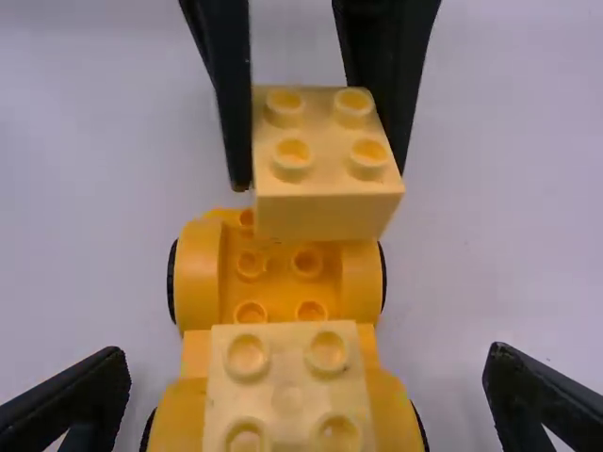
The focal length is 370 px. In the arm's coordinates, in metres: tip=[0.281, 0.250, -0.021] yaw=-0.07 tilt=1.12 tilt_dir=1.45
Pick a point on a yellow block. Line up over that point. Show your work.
Yellow block: at (287, 391)
Spot straight below the gripper: (305, 365)
Error right in the image ≈ -0.005 m
Error up in the image ≈ -0.011 m
Image right, in the arm's axes = (cos(yaw), sin(yaw)) = (cos(-0.07), sin(-0.07)) = (0.998, -0.070)
Image up, in the arm's axes = (-sin(yaw), cos(yaw)) = (0.070, 0.998)
Move = error right * image right + error up * image up = -0.005 * (0.998, -0.070) + (-0.011) * (0.070, 0.998) = (-0.006, -0.011) m
Target = tip + move = (0.281, 0.250) + (-0.006, -0.011) = (0.275, 0.239) m
Distance to move = sqrt((-0.006)^2 + (-0.011)^2) = 0.013 m
Lined up already (within 0.02 m)? 0.013 < 0.02, so yes
